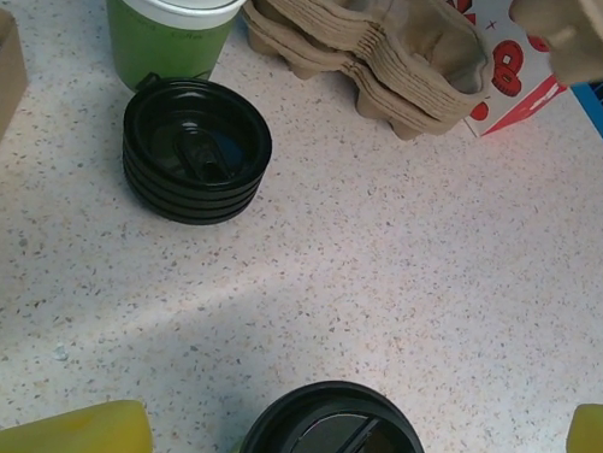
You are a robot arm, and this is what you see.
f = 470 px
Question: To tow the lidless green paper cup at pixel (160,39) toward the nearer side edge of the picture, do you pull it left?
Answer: yes

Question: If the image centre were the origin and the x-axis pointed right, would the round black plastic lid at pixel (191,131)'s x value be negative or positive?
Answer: negative

